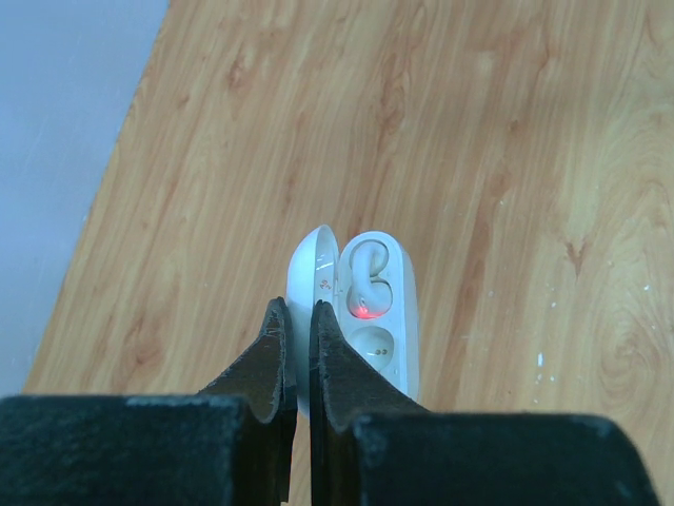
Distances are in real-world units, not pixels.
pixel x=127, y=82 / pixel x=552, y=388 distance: 55 cm
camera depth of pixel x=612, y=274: 31 cm
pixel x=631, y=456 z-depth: 3 cm
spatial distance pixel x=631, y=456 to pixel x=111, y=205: 56 cm
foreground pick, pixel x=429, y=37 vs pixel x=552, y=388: pixel x=552, y=388
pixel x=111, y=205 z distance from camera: 51 cm
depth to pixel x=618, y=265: 31 cm
